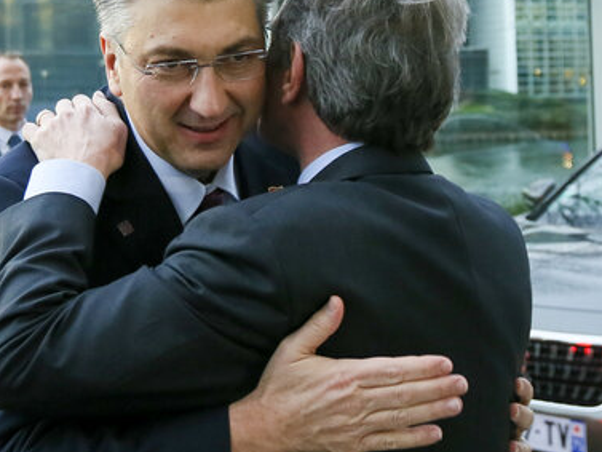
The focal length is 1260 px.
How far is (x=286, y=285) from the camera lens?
1.46m

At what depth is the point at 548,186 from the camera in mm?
6427

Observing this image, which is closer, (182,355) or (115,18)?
(182,355)

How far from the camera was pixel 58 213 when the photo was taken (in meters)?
1.55

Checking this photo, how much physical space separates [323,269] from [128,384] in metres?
0.26

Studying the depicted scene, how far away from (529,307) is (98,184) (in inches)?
24.3

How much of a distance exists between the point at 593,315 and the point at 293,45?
3046 millimetres

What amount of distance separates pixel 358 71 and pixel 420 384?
395 millimetres

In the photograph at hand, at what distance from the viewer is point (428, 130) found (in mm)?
1672

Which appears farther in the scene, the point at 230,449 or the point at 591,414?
the point at 591,414

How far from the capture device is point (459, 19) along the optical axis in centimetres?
168

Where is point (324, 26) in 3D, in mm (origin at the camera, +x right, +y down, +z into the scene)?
(30, -252, 1605)

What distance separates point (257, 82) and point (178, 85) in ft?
0.36

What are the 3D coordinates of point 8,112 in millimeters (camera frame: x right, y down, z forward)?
(-1491, -580, 6347)

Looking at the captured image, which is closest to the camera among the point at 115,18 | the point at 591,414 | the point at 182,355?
the point at 182,355

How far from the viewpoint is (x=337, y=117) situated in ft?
5.32

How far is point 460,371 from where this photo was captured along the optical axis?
1.61 metres

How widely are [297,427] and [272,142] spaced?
457mm

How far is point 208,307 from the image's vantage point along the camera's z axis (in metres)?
1.43

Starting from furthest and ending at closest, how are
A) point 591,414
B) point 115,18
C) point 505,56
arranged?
1. point 505,56
2. point 591,414
3. point 115,18

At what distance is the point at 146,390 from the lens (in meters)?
1.44

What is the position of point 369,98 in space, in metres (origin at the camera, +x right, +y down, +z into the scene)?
(0.09, -0.16, 1.60)

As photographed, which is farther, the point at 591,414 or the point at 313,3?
the point at 591,414
